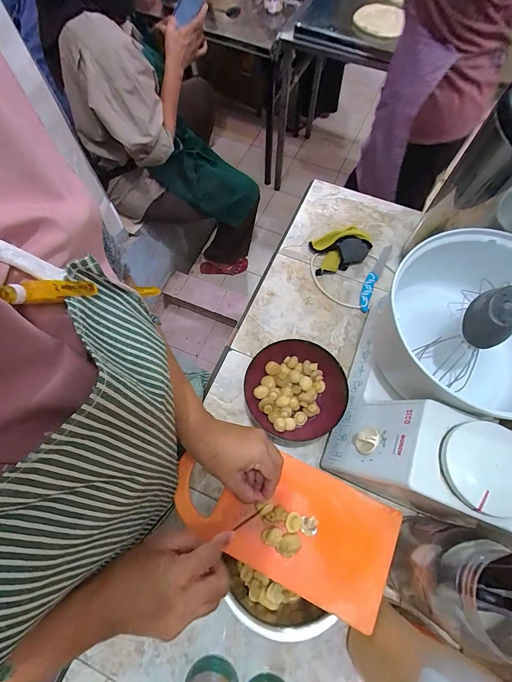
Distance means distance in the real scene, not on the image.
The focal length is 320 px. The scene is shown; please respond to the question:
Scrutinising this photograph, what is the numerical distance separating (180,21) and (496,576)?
48.50 inches

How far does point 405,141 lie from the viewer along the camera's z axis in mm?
959

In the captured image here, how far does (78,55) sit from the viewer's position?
70.6 cm

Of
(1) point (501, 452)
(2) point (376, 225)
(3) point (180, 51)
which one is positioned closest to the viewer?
(1) point (501, 452)

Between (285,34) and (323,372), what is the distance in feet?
4.524

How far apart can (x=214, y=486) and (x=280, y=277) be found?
0.429 meters

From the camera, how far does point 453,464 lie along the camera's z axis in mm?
363

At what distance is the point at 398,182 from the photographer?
47.15 inches

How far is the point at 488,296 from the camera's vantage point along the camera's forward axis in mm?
408

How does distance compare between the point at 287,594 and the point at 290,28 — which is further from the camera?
the point at 290,28

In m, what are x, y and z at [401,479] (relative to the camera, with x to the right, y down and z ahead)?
(0.171, 0.162, 0.372)

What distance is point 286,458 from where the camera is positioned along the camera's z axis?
45.2cm

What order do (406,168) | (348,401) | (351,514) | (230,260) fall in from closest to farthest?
(351,514) < (348,401) < (406,168) < (230,260)

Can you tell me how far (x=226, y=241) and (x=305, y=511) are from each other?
127.8 centimetres

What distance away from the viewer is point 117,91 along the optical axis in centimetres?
74.5

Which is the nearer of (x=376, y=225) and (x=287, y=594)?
(x=287, y=594)

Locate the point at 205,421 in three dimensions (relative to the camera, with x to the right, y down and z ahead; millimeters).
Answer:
(-63, 101, 398)

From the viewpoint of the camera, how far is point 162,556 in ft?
1.055

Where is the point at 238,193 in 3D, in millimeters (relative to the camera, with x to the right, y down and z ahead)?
(-68, -581, 1246)

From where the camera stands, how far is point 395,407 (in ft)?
1.430

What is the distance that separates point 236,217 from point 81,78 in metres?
0.625

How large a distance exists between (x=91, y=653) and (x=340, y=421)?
47.9 cm

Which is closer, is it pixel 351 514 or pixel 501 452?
pixel 501 452
